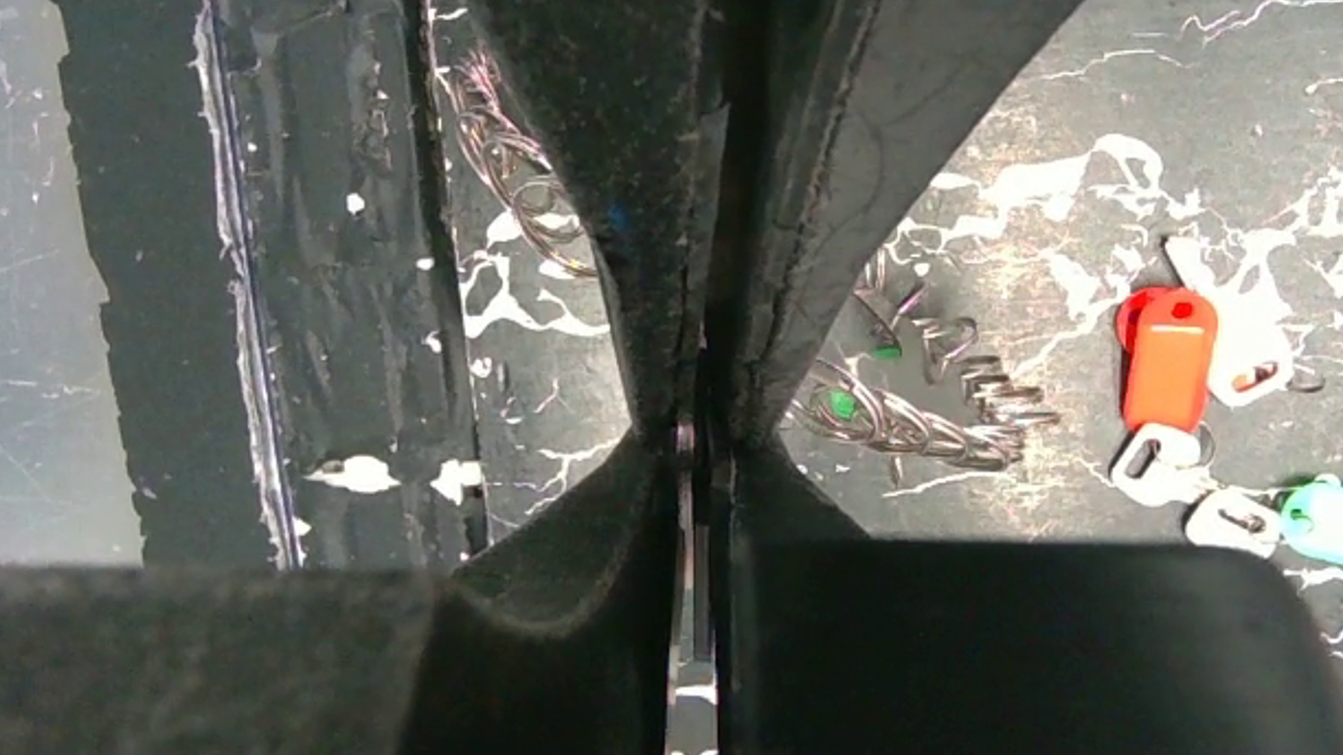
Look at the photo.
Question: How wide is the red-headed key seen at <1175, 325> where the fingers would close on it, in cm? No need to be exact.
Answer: ~2cm

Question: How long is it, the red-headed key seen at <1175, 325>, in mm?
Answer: ~39mm

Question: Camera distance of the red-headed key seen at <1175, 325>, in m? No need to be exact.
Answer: ~0.27m

